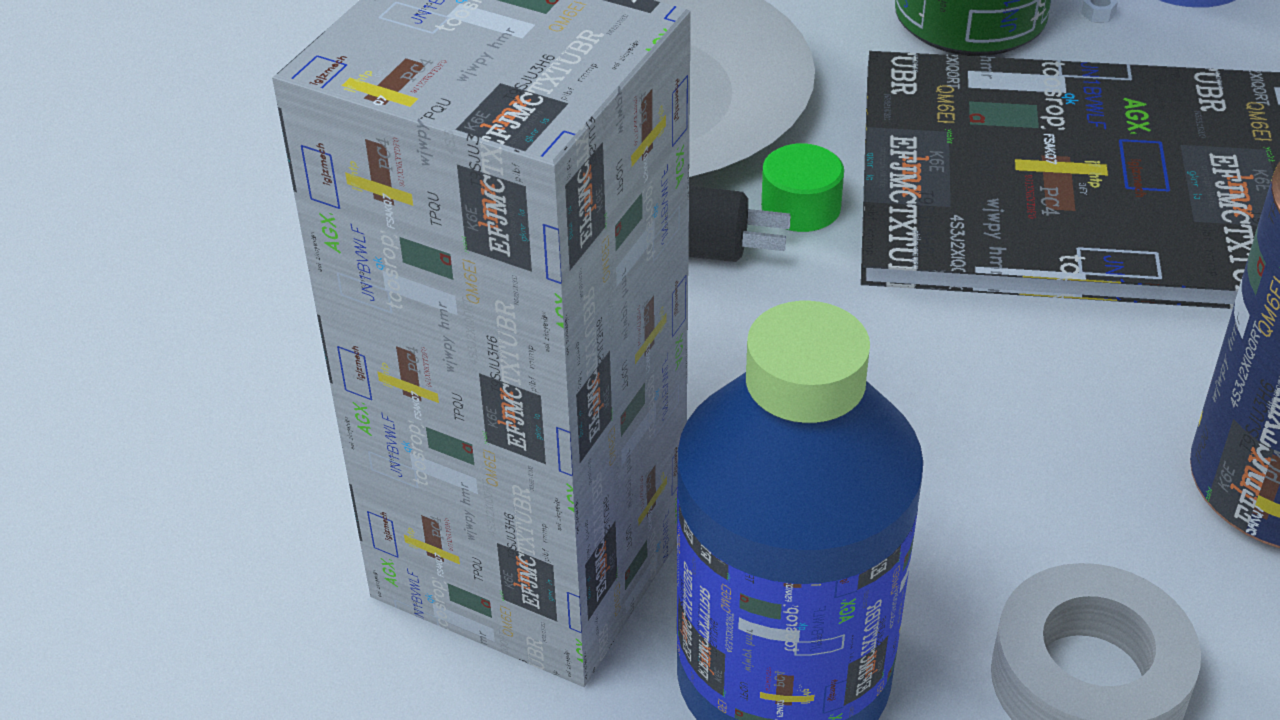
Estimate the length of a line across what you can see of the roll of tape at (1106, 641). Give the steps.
True size: about 5.8 cm
Edge pixels: (995, 641), (1198, 641)
Size in the image = 1198 - 995 = 203 px
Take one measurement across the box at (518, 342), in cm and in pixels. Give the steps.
True size: about 10.3 cm
Edge pixels: (322, 340), (687, 344)
Size in the image = sqrt((687 - 322)^2 + (344 - 340)^2) = 365 px
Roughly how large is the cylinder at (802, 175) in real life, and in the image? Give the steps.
True size: about 3.5 cm
Edge pixels: (800, 231), (804, 143)
Size in the image = sqrt((804 - 800)^2 + (231 - 143)^2) = 88 px
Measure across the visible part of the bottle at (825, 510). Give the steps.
True size: about 6.2 cm
Edge pixels: (677, 510), (917, 510)
Size in the image = 917 - 677 = 240 px
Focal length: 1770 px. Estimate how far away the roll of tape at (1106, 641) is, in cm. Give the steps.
Distance = focal length * true size / size in the image = 1770 * 5.8 / 203 = 50.6 cm
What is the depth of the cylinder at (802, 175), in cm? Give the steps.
Distance = focal length * true size / size in the image = 1770 * 3.5 / 88 = 70.4 cm
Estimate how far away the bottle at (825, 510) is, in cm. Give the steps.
Distance = focal length * true size / size in the image = 1770 * 6.2 / 240 = 45.7 cm
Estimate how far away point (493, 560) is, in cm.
50.0
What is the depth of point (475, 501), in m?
0.485
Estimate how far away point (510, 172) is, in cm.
39.5
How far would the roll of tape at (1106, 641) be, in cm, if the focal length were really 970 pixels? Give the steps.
Distance = focal length * true size / size in the image = 970 * 5.8 / 203 = 27.7 cm
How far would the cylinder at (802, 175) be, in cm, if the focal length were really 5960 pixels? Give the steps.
Distance = focal length * true size / size in the image = 5960 * 3.5 / 88 = 237.0 cm
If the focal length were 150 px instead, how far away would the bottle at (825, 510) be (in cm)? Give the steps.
Distance = focal length * true size / size in the image = 150 * 6.2 / 240 = 3.9 cm
